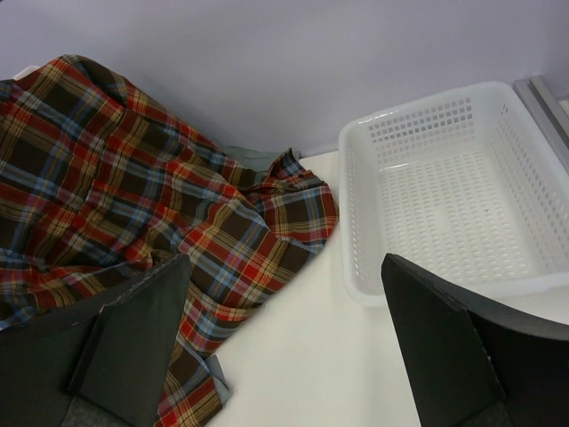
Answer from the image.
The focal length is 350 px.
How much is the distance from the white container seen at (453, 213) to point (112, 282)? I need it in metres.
0.546 meters
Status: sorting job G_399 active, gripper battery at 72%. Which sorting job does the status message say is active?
The active sorting job is G_399.
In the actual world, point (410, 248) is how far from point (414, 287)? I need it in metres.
0.433 meters
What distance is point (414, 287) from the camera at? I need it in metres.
0.114 meters
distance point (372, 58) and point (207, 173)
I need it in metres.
0.355 meters
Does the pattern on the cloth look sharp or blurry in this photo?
Sharp
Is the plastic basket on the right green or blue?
White
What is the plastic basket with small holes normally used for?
Holding or storing items
